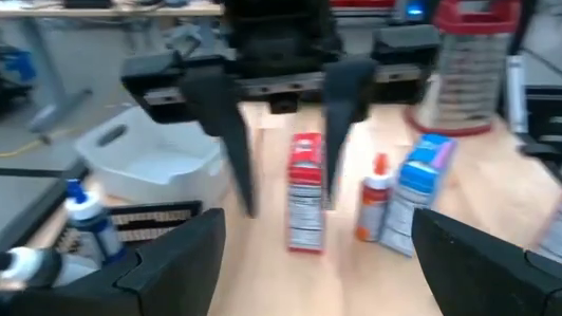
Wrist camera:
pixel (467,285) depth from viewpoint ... 78 mm
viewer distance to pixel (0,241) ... 409 mm
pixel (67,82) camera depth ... 3122 mm
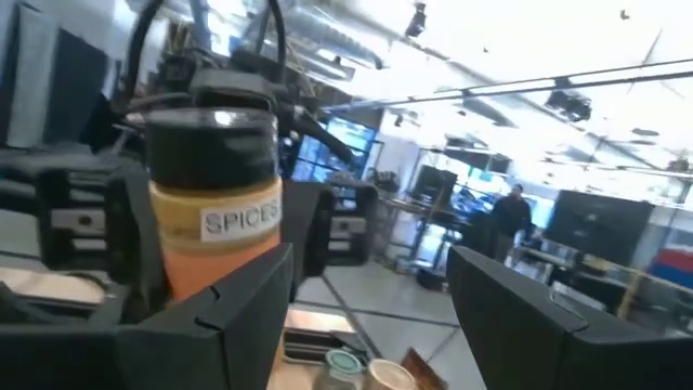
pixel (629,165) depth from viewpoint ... 4257 mm
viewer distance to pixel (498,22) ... 3934 mm
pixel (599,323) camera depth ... 60 mm
